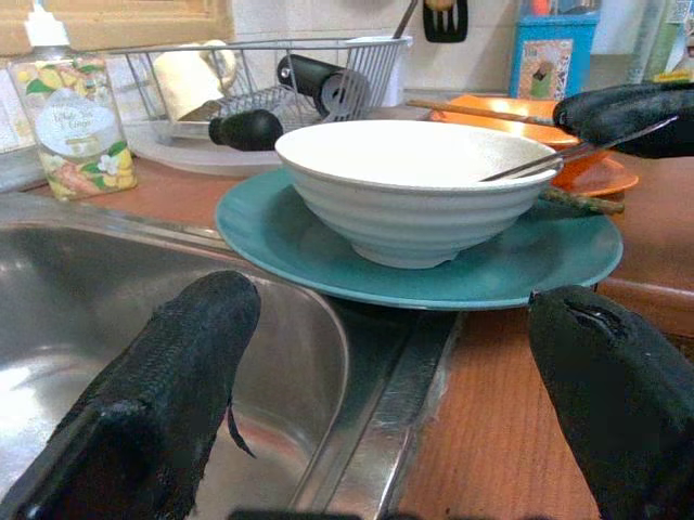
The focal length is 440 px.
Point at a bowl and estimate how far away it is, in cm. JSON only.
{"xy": [420, 226], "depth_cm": 20.7}
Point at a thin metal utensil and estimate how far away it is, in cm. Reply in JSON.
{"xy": [581, 151], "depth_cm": 21.9}
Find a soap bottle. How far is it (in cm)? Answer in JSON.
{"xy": [61, 83], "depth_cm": 36.2}
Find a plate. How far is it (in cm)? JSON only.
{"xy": [557, 246], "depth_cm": 25.5}
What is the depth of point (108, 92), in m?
0.390
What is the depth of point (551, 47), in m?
0.585
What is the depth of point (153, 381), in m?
0.062
